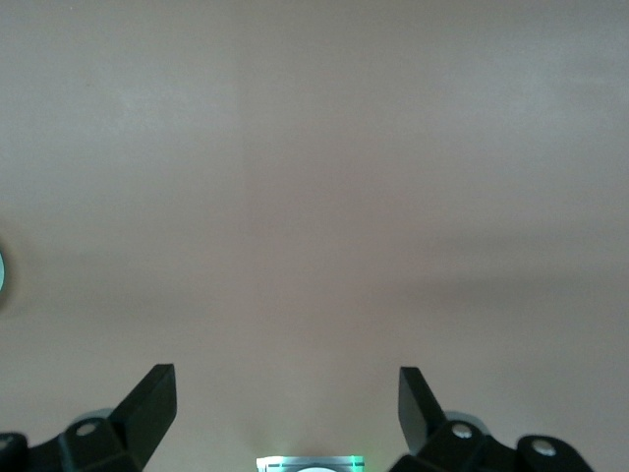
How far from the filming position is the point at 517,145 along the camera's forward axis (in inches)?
22.13

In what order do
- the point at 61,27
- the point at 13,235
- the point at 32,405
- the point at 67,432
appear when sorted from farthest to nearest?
the point at 32,405 > the point at 13,235 > the point at 61,27 > the point at 67,432

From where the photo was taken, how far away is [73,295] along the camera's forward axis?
62.7 cm

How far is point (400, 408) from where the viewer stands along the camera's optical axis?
14.8cm

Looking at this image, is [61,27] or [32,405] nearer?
[61,27]

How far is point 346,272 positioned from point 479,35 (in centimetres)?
39.4

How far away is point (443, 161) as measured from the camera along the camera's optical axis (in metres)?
0.569

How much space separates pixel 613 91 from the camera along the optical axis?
543 millimetres

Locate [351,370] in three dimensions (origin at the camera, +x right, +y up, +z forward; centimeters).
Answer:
(5.9, -22.7, 64.9)

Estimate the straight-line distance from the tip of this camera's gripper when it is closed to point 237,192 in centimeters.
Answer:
45.3

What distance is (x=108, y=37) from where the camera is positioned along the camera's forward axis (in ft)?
1.770

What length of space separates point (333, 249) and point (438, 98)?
271mm

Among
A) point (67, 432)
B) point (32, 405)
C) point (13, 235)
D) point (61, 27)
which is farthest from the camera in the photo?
point (32, 405)

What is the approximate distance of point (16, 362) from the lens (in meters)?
0.656

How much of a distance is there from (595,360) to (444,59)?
0.553m

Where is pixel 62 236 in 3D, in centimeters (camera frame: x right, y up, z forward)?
(-40.9, 0.2, 60.5)

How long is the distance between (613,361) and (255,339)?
60.7 centimetres

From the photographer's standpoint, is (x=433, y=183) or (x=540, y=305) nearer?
(x=433, y=183)

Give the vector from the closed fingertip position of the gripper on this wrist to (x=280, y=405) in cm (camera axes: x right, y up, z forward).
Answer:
(-5.3, -23.6, 50.3)

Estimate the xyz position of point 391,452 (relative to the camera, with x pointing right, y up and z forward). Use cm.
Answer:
(13.5, -39.1, 68.5)

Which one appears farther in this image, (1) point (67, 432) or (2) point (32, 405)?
(2) point (32, 405)

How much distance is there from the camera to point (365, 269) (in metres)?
0.609

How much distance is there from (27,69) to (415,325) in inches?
27.92

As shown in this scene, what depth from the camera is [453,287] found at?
2.011 feet

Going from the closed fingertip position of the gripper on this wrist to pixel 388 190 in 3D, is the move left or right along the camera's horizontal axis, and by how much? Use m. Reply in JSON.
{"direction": "right", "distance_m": 0.120}

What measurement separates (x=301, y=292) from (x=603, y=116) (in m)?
0.523

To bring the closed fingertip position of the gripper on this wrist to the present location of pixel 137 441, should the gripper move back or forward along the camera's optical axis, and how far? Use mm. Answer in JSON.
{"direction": "back", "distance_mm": 46}
